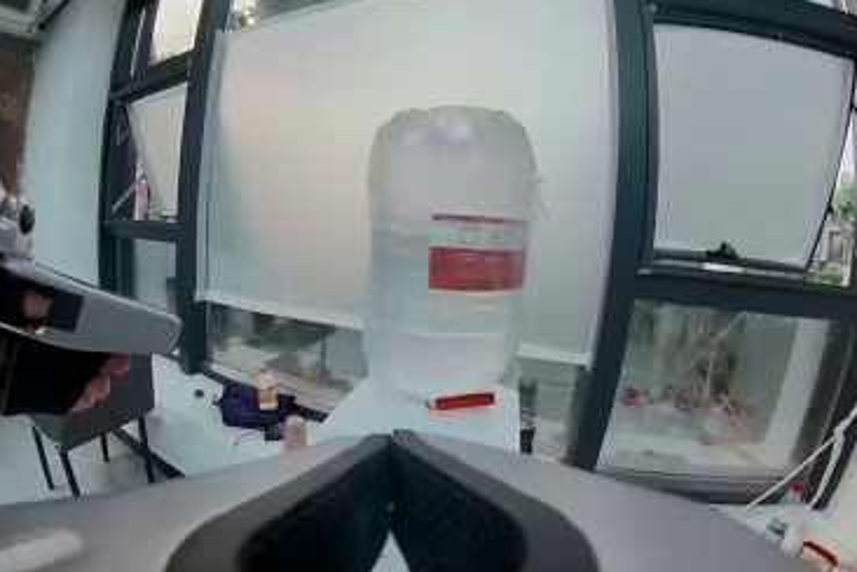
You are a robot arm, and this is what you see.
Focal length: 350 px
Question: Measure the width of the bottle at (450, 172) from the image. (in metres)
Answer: 0.22 m

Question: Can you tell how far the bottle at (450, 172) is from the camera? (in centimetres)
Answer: 45 cm

